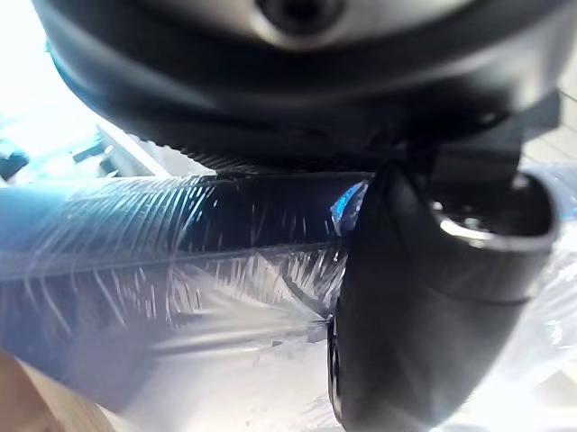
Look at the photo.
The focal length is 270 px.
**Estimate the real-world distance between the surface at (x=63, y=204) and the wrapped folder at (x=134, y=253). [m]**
~0.021 metres

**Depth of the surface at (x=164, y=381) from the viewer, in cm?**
~7.9 centimetres

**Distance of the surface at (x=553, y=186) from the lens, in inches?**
~2.2 inches

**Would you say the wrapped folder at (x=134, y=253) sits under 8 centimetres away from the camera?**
yes

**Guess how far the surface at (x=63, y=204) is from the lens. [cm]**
~6.0 centimetres

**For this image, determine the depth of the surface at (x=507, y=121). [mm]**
~43 millimetres

